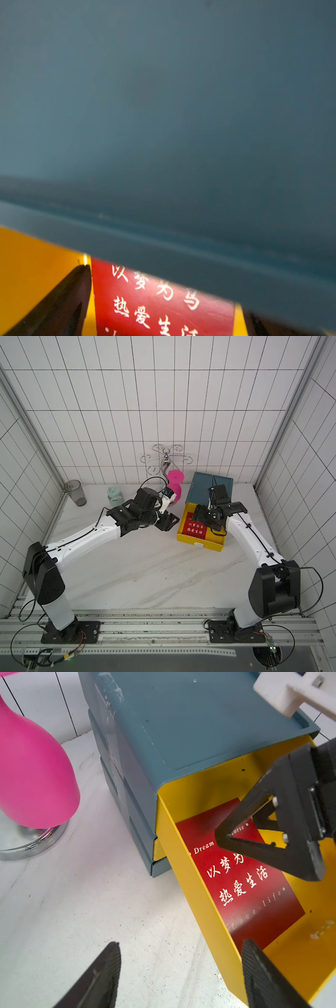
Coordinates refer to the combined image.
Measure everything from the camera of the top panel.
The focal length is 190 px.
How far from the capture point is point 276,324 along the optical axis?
0.063 m

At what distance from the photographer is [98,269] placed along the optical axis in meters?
0.135

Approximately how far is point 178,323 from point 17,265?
0.337 ft

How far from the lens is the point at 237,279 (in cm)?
2.9

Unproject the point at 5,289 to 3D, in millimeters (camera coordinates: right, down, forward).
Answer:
(-91, 64, 104)

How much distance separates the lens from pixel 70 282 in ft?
0.258

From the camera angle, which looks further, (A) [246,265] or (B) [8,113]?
(B) [8,113]

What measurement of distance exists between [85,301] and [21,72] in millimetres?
92

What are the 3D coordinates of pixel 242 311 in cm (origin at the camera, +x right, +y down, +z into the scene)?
(4.0, 7.3, 10.3)

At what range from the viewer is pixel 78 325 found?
0.082 metres

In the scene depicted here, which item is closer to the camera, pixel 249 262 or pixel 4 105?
pixel 249 262

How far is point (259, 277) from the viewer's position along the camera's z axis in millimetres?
28

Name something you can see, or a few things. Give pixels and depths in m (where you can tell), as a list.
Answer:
- postcards (157,305): 0.121 m
- blue-grey cabinet (163,116)

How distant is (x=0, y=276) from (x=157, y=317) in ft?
0.311

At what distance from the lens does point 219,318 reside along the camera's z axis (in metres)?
0.108

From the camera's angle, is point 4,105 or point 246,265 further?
point 4,105

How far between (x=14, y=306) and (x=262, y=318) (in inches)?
5.16

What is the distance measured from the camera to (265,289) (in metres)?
0.028
